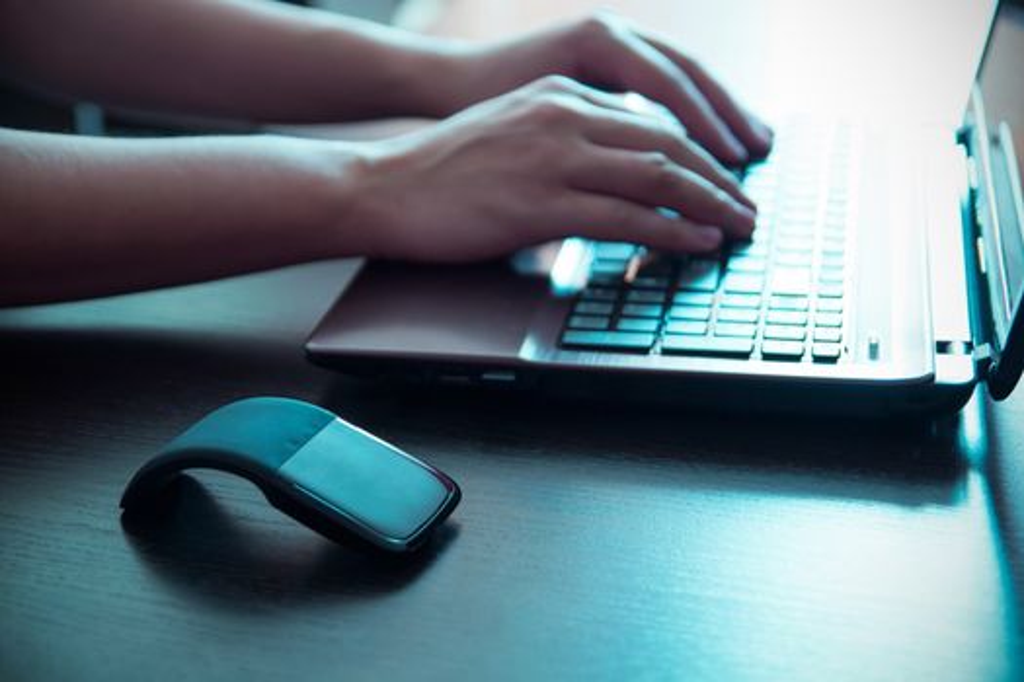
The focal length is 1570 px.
How far would I have to move to get from the wireless mouse @ (309, 472) to the laptop keyboard @ (740, 279) in a straight line, in inches? Answer in JSON.
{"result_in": 8.9}
Work out how long the keyboard key @ (609, 340) is. (Unit: inches) Answer in JSON.
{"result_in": 1.5}
How long is the mouse button @ (367, 482) in reality, in inches? Answer in JSON.
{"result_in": 2.2}
